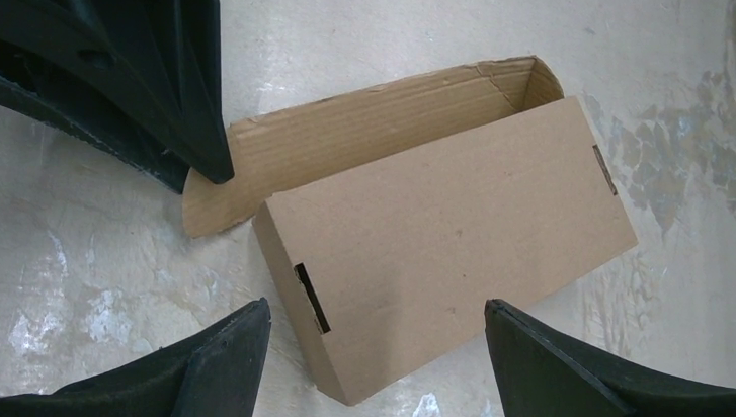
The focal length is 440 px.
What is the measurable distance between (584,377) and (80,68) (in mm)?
156

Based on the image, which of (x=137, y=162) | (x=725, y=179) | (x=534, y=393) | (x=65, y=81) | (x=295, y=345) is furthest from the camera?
(x=725, y=179)

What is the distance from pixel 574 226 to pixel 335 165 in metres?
0.129

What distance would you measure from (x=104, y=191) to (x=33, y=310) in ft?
0.194

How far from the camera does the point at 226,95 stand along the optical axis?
0.237m

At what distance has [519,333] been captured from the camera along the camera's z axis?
11.0 cm

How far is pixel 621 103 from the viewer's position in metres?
0.323

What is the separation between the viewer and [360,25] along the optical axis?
0.269m

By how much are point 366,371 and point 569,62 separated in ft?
0.870

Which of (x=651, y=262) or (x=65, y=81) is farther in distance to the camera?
(x=651, y=262)

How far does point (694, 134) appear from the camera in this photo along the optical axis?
0.342m

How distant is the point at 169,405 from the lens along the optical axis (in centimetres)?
7.8

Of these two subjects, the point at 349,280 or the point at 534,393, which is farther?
the point at 349,280

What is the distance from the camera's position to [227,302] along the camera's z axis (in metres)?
0.217

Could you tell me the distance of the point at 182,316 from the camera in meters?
0.210

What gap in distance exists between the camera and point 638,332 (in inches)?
11.35

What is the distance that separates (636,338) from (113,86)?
1.069 ft

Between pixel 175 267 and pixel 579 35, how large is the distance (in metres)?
0.315

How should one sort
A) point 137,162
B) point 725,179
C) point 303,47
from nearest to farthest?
point 137,162
point 303,47
point 725,179

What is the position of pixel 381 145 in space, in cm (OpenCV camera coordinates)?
(0.7, -3.4, 23.9)

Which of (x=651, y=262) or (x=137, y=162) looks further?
(x=651, y=262)

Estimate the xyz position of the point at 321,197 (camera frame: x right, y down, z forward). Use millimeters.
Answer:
(-19, -4, 188)

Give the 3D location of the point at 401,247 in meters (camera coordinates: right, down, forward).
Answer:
(0.015, 0.017, 0.194)
